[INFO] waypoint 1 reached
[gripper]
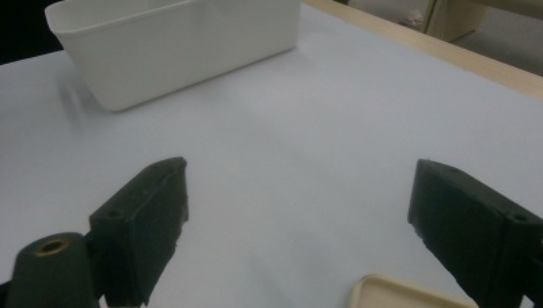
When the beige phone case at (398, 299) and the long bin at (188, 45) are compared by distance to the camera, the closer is the beige phone case.
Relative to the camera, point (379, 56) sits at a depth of 39 cm.
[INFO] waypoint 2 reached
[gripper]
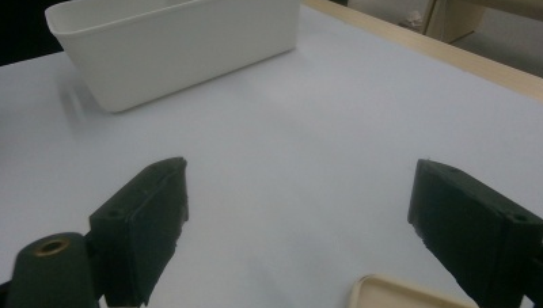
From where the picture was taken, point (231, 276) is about 19 cm away.
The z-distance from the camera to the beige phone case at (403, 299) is 18 cm.
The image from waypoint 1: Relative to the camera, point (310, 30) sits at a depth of 45 cm.
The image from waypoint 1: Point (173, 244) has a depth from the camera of 9 cm.
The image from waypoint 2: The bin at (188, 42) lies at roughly 31 cm from the camera.
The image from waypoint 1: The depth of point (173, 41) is 30 cm.
